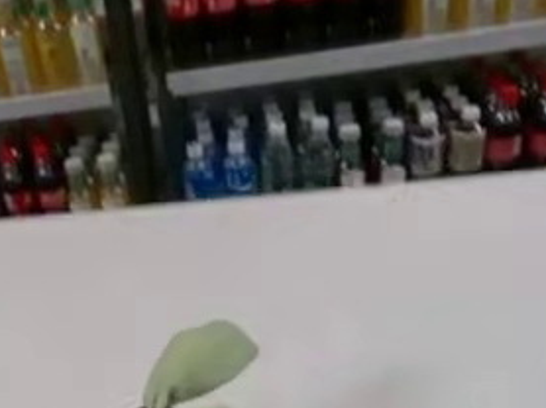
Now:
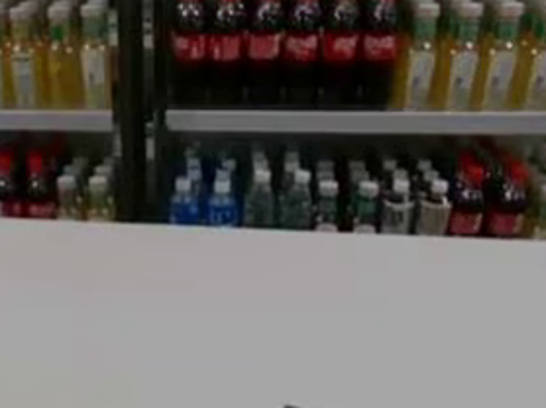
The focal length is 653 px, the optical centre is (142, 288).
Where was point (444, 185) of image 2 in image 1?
[476, 110]
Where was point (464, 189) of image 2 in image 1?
[498, 111]
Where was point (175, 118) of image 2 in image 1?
[178, 82]
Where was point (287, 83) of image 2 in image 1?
[292, 26]
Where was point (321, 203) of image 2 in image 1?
[343, 148]
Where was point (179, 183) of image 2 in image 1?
[191, 149]
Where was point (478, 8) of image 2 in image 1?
out of view
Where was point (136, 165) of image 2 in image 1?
[143, 137]
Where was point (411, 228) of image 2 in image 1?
[444, 162]
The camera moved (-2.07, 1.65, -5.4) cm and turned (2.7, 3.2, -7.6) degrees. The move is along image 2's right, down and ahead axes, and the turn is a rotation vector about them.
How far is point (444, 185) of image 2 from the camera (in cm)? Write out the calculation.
In image 1: (476, 110)
Lens distortion: small
Corrected for the turn = (476, 110) rotated by (-2.7, -3.2, 7.6) degrees = (446, 188)
Parallax in y = 188 - 185 = 3 px, too small to triangulate
Estimated depth ≈ 128.6 cm
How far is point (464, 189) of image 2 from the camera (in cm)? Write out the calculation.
In image 1: (498, 111)
Lens distortion: small
Corrected for the turn = (498, 111) rotated by (-2.7, -3.2, 7.6) degrees = (466, 192)
Parallax in y = 192 - 189 = 3 px, too small to triangulate
Estimated depth ≈ 127.9 cm
